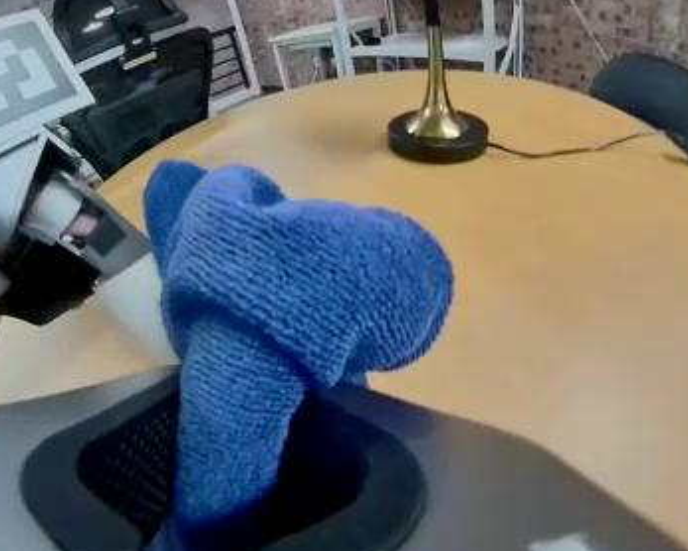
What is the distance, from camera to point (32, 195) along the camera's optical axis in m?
0.082

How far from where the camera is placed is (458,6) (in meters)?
1.562

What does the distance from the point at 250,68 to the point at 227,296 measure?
13.577 feet

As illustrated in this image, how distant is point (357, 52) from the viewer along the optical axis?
1654 millimetres

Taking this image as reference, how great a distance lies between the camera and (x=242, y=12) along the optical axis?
2.626m

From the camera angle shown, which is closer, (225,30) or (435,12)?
(435,12)

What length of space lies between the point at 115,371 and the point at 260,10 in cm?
382.0

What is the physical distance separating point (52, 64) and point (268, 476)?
0.185m

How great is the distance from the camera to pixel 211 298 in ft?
0.222

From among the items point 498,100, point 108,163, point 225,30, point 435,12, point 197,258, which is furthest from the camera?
point 225,30

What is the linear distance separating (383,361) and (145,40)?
76.8 cm

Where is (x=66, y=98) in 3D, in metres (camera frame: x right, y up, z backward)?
(-0.117, 0.077, -0.077)

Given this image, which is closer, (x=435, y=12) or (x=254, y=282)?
(x=254, y=282)

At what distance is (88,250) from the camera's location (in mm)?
109

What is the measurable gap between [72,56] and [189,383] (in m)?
0.757

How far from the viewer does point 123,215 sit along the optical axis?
1.138 ft

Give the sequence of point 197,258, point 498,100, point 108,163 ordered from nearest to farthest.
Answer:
point 197,258, point 498,100, point 108,163

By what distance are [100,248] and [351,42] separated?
7.426 ft

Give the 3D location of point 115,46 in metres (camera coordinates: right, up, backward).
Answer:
(-0.460, 0.500, -0.397)

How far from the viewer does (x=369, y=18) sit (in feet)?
6.114

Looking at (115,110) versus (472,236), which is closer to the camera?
(472,236)

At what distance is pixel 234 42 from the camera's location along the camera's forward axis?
2858 mm

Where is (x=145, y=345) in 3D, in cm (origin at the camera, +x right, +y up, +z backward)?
(-15.3, -6.4, -20.6)
